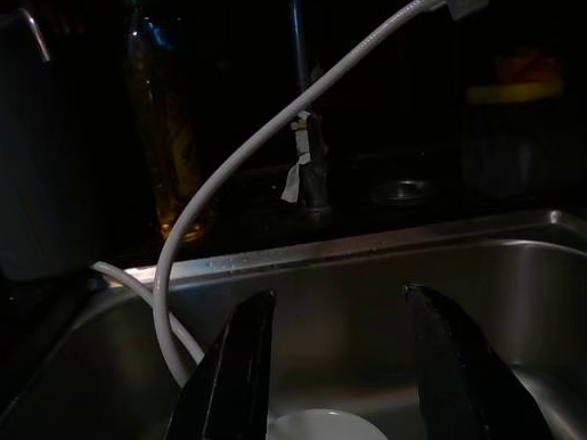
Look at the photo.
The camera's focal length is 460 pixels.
Tell me: point (324,380) or point (14,182), which is nearer the camera?
=> Point (14,182).
closer one? point (265,337) / point (27,221)
=> Point (265,337).
farther from camera: point (258,349) than point (532,263)? Return a boolean.
=> False
What's the range from the camera to point (420,195)?
=> 52.7 cm.
Could you work out the distance between point (258,349) and point (420,195)?
=> 47.3 cm.
